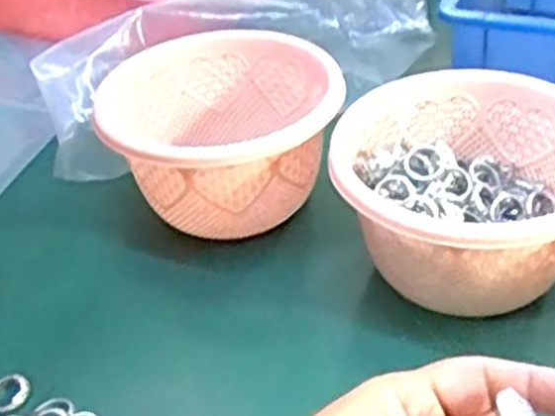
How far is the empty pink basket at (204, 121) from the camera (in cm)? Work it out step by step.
Edge pixels: (93, 99), (345, 99)
Real size ≈ 16.4 cm
Size in pixels = 345 - 93 = 252 px
Focal length ≈ 760 px
Depth = focal length * real size / size in pixels = 760 * 16.4 / 252 = 49.5 cm
